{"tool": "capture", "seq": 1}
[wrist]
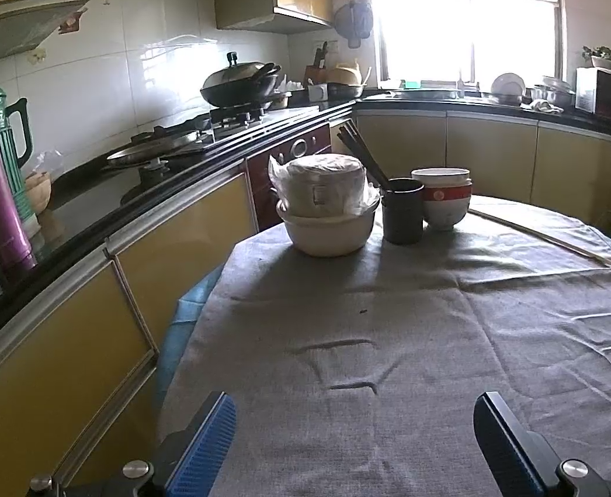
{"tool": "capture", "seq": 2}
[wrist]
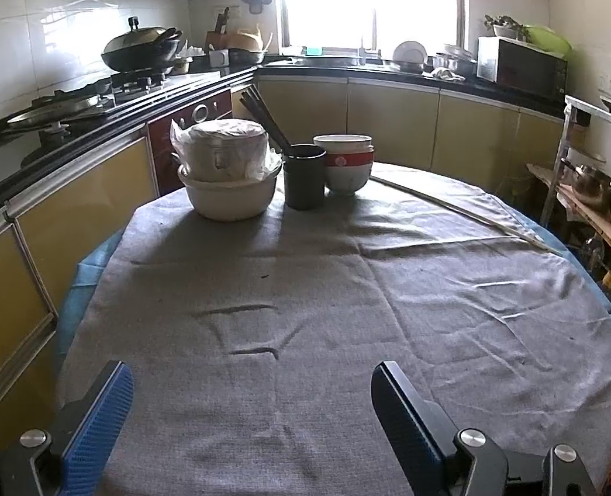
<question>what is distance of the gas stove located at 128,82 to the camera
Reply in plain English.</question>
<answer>The depth is 1069 millimetres.</answer>
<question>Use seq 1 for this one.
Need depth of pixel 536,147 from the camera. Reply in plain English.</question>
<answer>Estimated at 1348 millimetres.</answer>
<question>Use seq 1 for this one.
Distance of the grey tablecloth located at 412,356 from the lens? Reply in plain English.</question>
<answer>386 millimetres from the camera.</answer>
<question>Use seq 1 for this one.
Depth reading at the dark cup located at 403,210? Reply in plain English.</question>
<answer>It's about 610 millimetres away.</answer>
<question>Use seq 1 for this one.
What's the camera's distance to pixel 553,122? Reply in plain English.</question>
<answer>The camera is 1270 millimetres from pixel 553,122.</answer>
